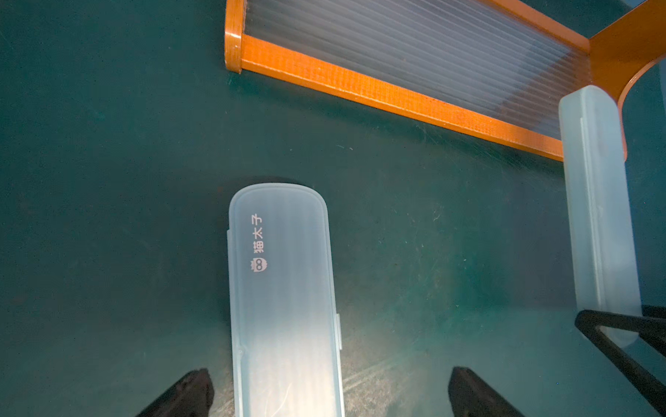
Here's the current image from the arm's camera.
[request] Estimate the camera's range to the spot at (205,248).
[reply] 173 millimeters
[request] How far from the camera would you say the spot at (215,164) is?
[reply] 186 millimeters
[request] Distance of the spot at (187,128) from the lens?
[reply] 184 millimeters
